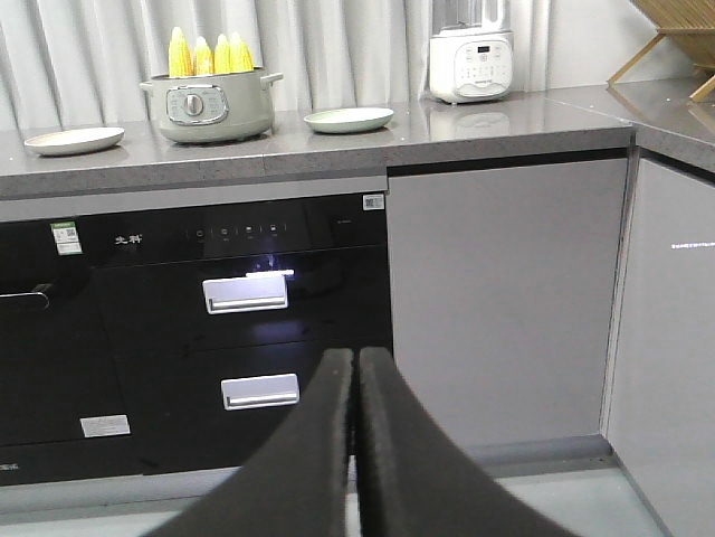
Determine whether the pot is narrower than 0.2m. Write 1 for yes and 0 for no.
1
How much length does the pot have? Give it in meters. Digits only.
0.24
